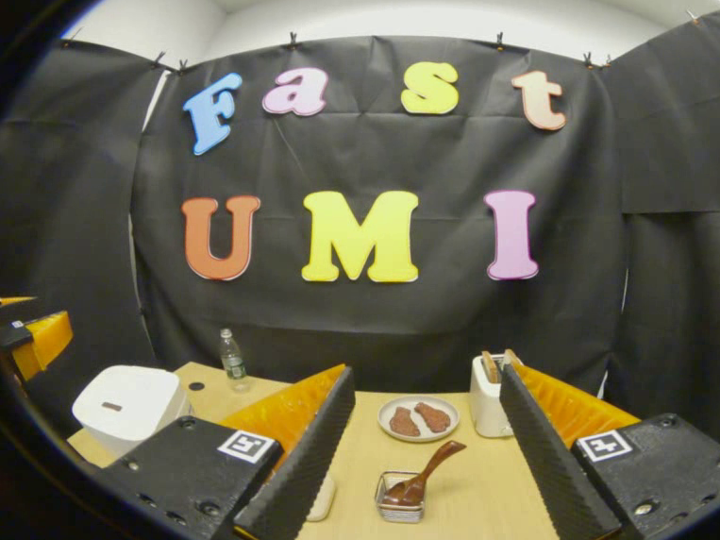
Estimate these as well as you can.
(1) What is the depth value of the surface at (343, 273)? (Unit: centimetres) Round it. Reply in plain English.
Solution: The estimated depth of the surface at (343, 273) from the camera is 95 centimetres.
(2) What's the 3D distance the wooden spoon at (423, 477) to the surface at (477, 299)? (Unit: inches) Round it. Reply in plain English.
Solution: The 3D distance between the wooden spoon at (423, 477) and the surface at (477, 299) comes to 26 inches.
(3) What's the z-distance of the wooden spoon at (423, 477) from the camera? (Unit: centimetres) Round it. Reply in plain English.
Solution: From the viewpoint of this photo, the wooden spoon at (423, 477) is 36 centimetres away.
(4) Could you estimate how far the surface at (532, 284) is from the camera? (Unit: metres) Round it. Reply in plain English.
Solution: The surface at (532, 284) is at a depth of 0.86 metres.
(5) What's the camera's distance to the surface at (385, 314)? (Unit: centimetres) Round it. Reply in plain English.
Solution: The distance between the lens and the surface at (385, 314) is 93 centimetres.
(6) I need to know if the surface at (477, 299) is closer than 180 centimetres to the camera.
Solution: yes
